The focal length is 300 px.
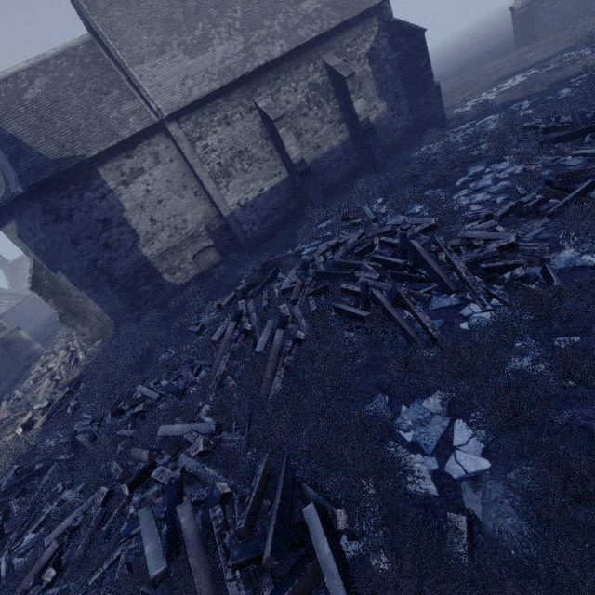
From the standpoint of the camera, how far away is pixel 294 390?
5684 millimetres

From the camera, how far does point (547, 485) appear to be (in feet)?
10.1

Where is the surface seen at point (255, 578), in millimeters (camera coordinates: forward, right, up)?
(3580, -509, -3384)

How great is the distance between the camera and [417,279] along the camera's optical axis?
6.79 metres

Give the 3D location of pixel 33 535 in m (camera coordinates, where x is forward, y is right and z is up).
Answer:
(6.34, -5.62, -5.08)

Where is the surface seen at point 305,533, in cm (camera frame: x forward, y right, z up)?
(375, 10, -297)

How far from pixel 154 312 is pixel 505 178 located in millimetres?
14871

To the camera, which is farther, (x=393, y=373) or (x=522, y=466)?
(x=393, y=373)

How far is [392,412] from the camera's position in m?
4.72

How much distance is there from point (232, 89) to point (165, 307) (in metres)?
10.8

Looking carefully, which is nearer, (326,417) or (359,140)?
(326,417)

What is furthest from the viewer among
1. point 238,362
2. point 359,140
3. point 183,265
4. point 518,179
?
point 359,140

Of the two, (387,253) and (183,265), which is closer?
(387,253)

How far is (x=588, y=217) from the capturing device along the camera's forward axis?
5.46 m

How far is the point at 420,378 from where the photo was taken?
480 centimetres

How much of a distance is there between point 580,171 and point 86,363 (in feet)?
59.7

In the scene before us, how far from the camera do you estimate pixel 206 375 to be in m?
7.74

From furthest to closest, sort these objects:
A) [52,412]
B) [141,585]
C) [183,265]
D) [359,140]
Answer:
[359,140] > [183,265] > [52,412] > [141,585]

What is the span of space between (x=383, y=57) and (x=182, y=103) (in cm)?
1121

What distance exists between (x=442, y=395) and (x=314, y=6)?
61.1 ft

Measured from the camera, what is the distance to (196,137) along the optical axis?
525 inches

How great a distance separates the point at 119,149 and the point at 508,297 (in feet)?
49.3

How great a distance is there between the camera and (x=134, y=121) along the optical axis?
1258 cm
